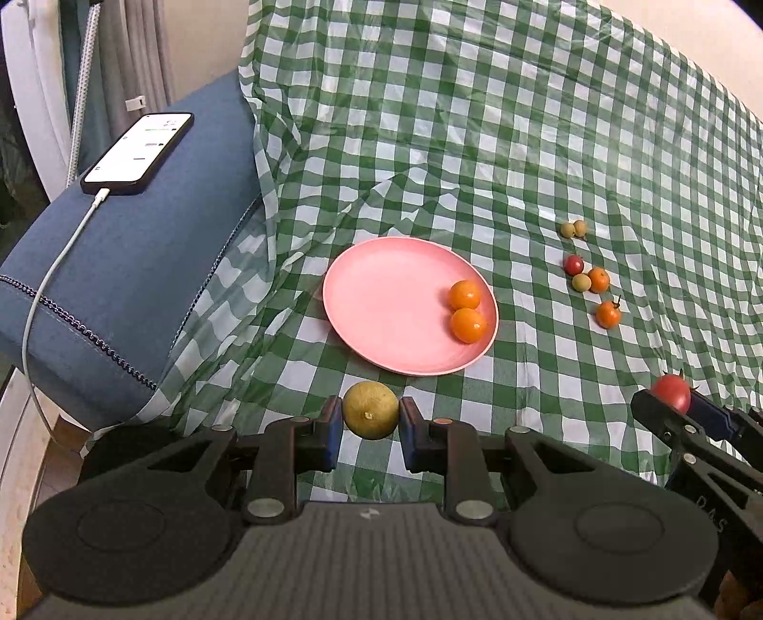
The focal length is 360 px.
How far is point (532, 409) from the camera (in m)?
0.331
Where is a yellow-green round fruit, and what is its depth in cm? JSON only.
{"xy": [369, 403], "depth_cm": 13.2}
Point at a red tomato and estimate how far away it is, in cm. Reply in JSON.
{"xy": [668, 388], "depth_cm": 14.4}
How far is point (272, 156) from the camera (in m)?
0.454
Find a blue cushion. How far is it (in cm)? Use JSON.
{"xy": [131, 278], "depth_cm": 23.4}
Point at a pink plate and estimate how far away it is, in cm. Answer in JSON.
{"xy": [385, 289], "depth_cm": 41.1}
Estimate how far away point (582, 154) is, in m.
0.550
